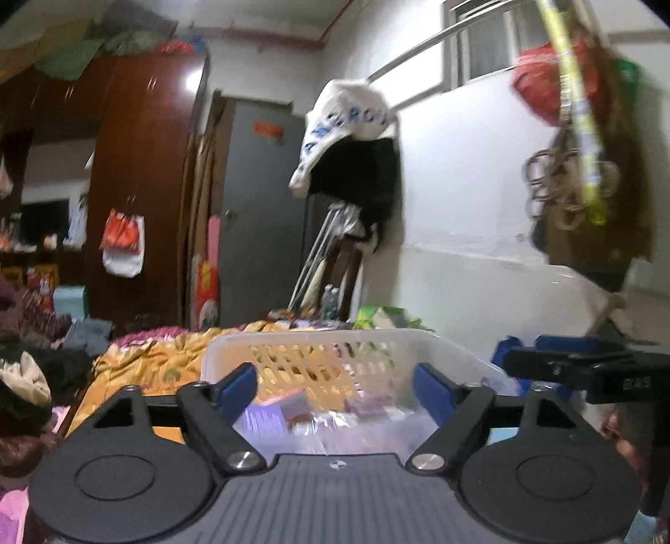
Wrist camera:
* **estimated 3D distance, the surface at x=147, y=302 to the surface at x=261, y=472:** 2479 mm
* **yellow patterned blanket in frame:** yes
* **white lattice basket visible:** yes
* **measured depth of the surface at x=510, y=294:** 831 mm
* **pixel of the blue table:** not visible
